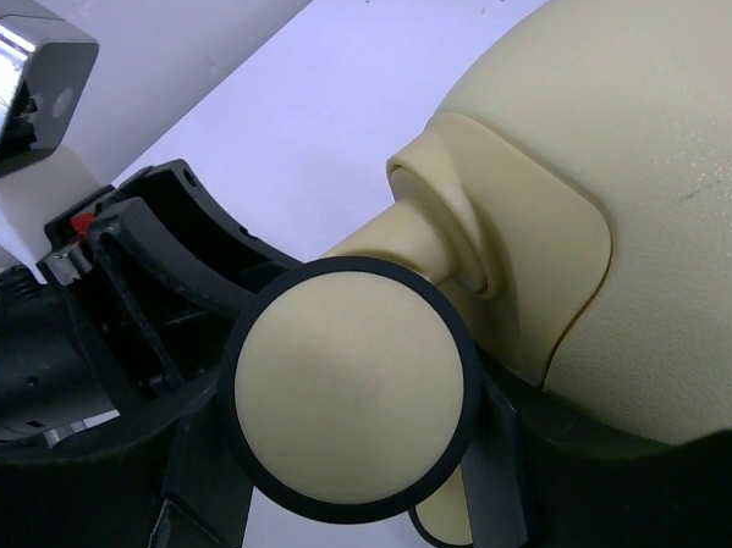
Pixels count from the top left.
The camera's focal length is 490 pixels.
By how much does the camera's distance to the surface at (414, 320) exceed its distance to the surface at (136, 488)?
A) 0.021 metres
B) 0.036 metres
C) 0.064 metres
D) 0.111 metres
Answer: B)
How far is the surface at (584, 429) from me, looking through this camera?
A) 0.077 metres
B) 0.223 metres
C) 0.381 metres
D) 0.131 metres
Answer: A)
The surface at (715, 328) and the surface at (298, 283): distance?
A) 0.039 metres
B) 0.083 metres
Answer: B)
Need depth of the surface at (298, 283) from the camera.
A) 0.050 metres
B) 0.104 metres
Answer: B)
